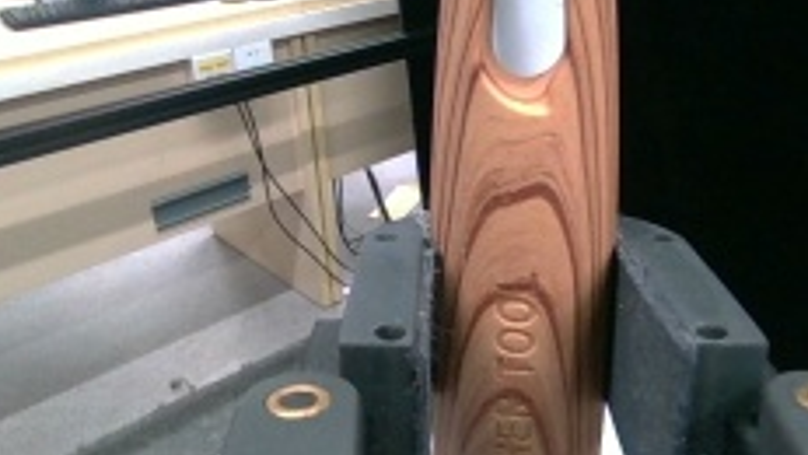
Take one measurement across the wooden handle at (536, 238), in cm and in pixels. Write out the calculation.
Physical span ≈ 2.3 cm
Endpoints: (435, 238), (613, 238)
Span in the image = 613 − 435 = 178 px
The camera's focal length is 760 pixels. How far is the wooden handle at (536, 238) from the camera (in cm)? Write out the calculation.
Distance = focal length × physical span ÷ span in the image = 760 × 2.3 ÷ 178 = 9.8 cm
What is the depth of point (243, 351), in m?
1.754
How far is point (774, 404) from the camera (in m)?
0.070
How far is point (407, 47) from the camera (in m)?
1.347
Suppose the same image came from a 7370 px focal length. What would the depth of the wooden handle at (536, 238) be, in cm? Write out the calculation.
Distance = focal length × physical span ÷ span in the image = 7370 × 2.3 ÷ 178 = 95.2 cm
